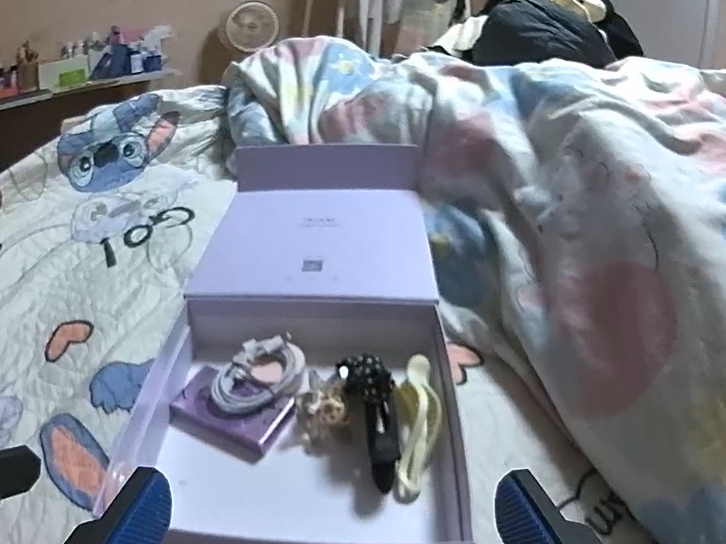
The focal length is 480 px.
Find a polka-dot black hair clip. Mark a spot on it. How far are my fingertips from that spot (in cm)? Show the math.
Where the fingertips would meet: at (338, 473), depth ≈ 12.9 cm
Polka-dot black hair clip: at (366, 380), depth ≈ 32.8 cm
Forward = object depth - fingertip depth = 32.8 - 12.9 = 19.9 cm
Right of the fingertips ≈ 2.1 cm
Down from the fingertips ≈ -1.0 cm
Distance = sqrt(forward^2 + right^2 + down^2) = sqrt(19.9^2 + 2.1^2 + (-1.0)^2) = 20.0 cm
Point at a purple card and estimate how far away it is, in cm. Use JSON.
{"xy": [255, 432], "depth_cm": 34.3}
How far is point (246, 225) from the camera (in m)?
0.503
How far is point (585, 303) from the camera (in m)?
0.336
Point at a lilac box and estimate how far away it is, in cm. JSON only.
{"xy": [319, 250], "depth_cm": 45.3}
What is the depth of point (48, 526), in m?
0.285
